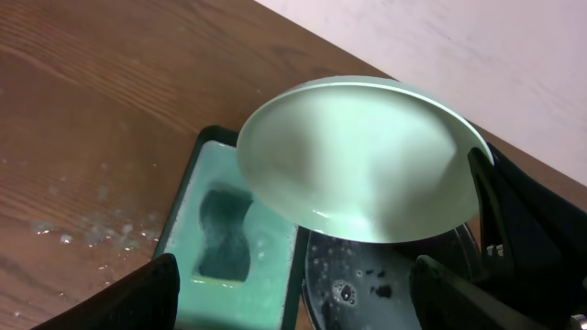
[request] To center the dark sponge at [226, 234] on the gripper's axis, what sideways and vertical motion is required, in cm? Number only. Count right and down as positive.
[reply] (-9.7, 19.5)
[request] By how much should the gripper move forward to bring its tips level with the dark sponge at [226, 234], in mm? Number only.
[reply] 257
